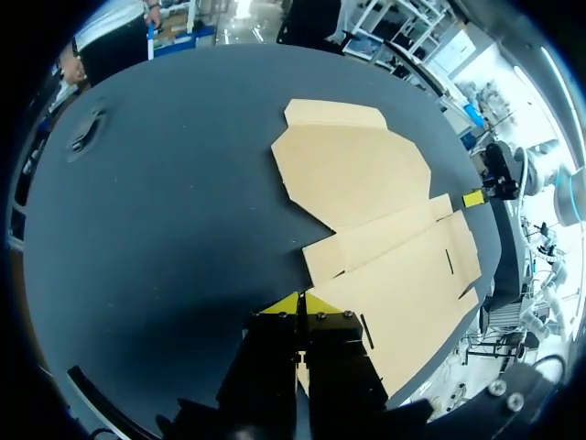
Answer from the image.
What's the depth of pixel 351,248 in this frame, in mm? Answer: 190
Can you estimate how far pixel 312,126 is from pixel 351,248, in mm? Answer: 159
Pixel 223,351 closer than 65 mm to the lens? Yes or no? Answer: No
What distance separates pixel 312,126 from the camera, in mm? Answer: 225
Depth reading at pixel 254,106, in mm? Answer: 210
